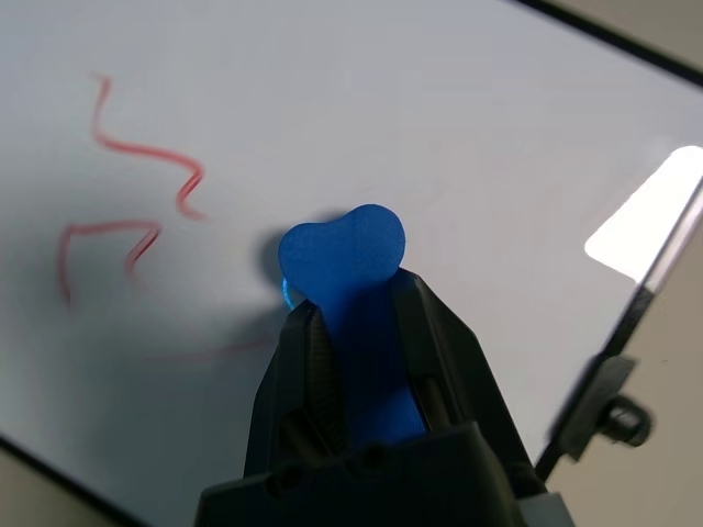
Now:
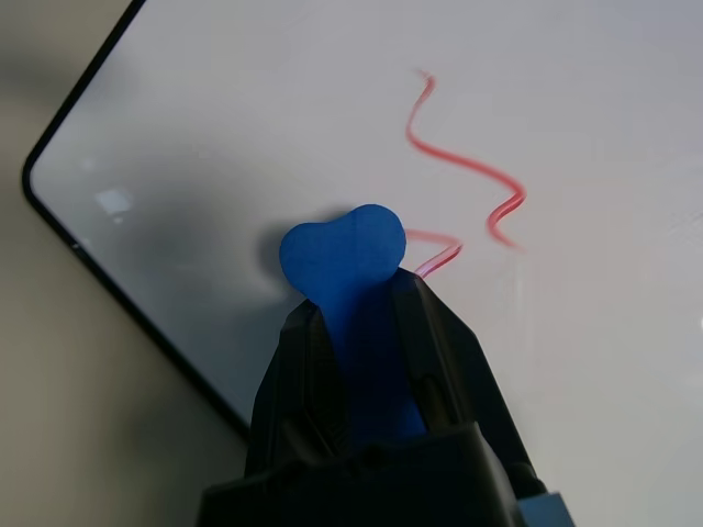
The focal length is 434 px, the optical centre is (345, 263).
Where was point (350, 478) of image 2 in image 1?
on the gripper
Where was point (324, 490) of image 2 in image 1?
on the gripper
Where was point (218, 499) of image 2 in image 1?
on the gripper
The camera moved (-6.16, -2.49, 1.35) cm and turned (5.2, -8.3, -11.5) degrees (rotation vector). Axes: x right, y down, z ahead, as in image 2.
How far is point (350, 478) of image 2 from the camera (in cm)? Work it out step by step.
Match in image 1: it moves with the camera, so can't triangulate
Depth ≈ 6.5 cm
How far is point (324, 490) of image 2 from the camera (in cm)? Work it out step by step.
Match in image 1: it moves with the camera, so can't triangulate
Depth ≈ 6.5 cm
